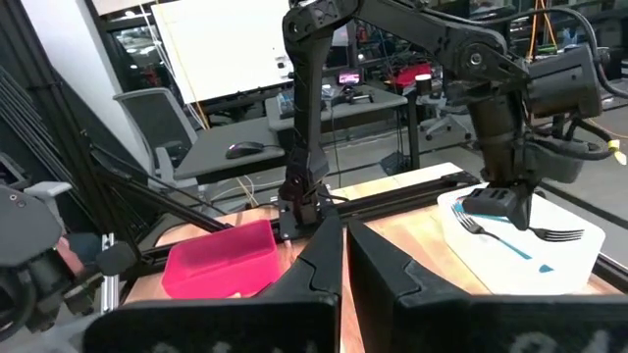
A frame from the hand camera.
forward reach from the jaw tips to the dark fork at [555, 233]	0.275 metres
sideways alignment to the dark fork at [555, 233]	Right 0.307 metres
required vertical gripper shift to the dark fork at [555, 233], wrist frame	Down 0.167 metres
